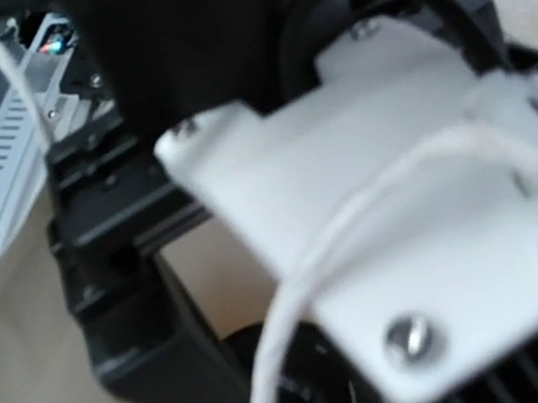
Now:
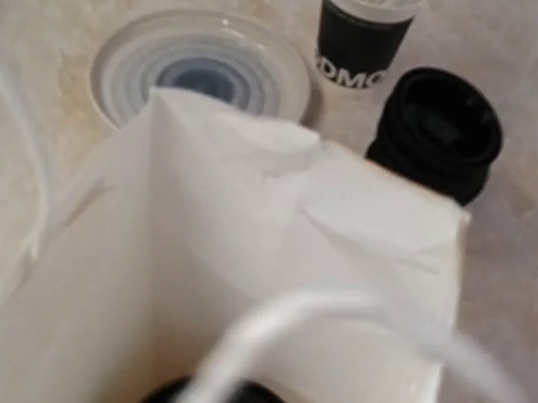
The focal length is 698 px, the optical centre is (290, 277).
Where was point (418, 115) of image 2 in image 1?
out of view
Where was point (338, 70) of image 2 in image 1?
out of view
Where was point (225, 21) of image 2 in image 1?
hidden
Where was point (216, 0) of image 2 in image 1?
out of view
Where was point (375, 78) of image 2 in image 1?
out of view
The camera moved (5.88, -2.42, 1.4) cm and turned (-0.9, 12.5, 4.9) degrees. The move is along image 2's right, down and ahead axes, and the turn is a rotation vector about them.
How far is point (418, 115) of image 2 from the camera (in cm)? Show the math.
Same point in image 1: out of view, so can't triangulate
Depth ≈ 50.7 cm
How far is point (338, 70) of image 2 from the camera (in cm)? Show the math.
Same point in image 1: out of view, so can't triangulate
Depth ≈ 59.5 cm
